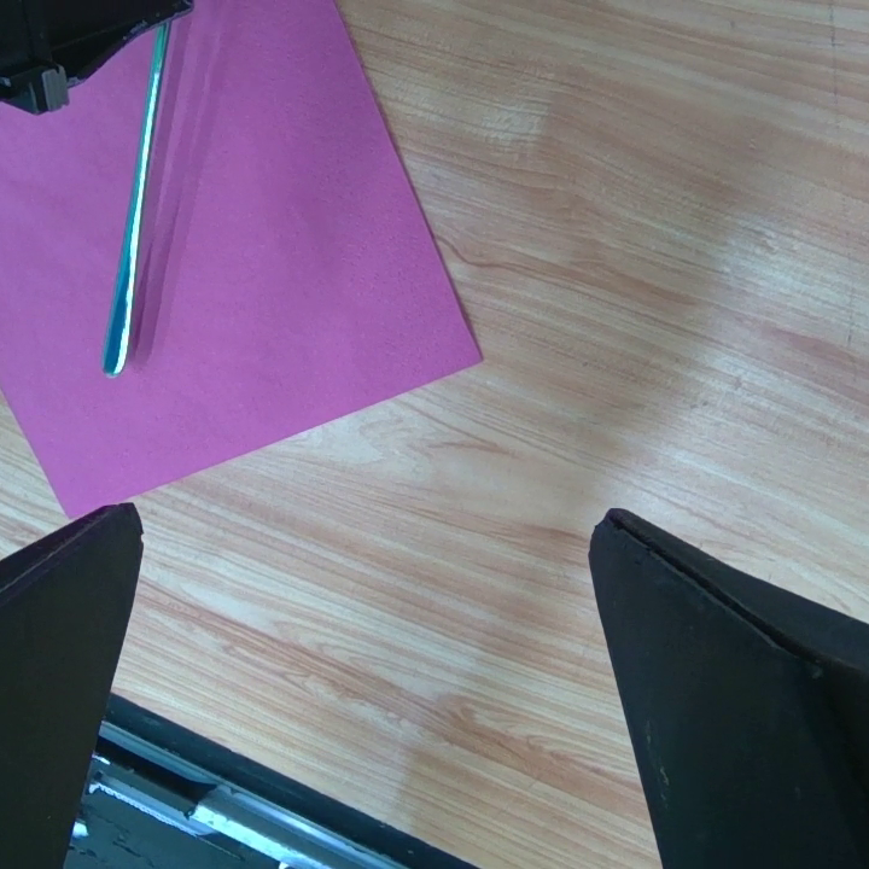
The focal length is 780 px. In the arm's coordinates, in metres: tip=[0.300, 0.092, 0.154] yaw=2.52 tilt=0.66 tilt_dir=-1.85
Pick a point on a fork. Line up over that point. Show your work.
Fork: at (132, 237)
Spot straight below the gripper: (465, 378)
Gap right in the picture ~ -0.128 m
Gap up in the picture ~ 0.050 m
Picture right, in the arm's axes = (cos(yaw), sin(yaw)) = (cos(2.52), sin(2.52)) = (-0.813, 0.582)
Picture up, in the arm's axes = (-sin(yaw), cos(yaw)) = (-0.582, -0.813)
Move = gap right * picture right + gap up * picture up = -0.128 * (-0.813, 0.582) + 0.050 * (-0.582, -0.813) = (0.075, -0.115) m
New position = tip + move = (0.300, 0.092) + (0.075, -0.115) = (0.375, -0.023) m
Length of the move = sqrt(0.075**2 + (-0.115)**2) = 0.137 m
Lined up before moving (within 0.02 m)? 0.137 >= 0.02, so no
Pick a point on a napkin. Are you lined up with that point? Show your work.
Napkin: at (292, 237)
Spot straight below the gripper: (465, 378)
Gap right in the picture ~ -0.064 m
Gap up in the picture ~ 0.050 m
Picture right, in the arm's axes = (cos(yaw), sin(yaw)) = (cos(2.52), sin(2.52)) = (-0.813, 0.582)
Picture up, in the arm's axes = (-sin(yaw), cos(yaw)) = (-0.582, -0.813)
Move = gap right * picture right + gap up * picture up = -0.064 * (-0.813, 0.582) + 0.050 * (-0.582, -0.813) = (0.023, -0.078) m
New position = tip + move = (0.300, 0.092) + (0.023, -0.078) = (0.323, 0.014) m
Length of the move = sqrt(0.023**2 + (-0.078)**2) = 0.081 m
Lined up (within 0.02 m)? 0.081 >= 0.02, so no
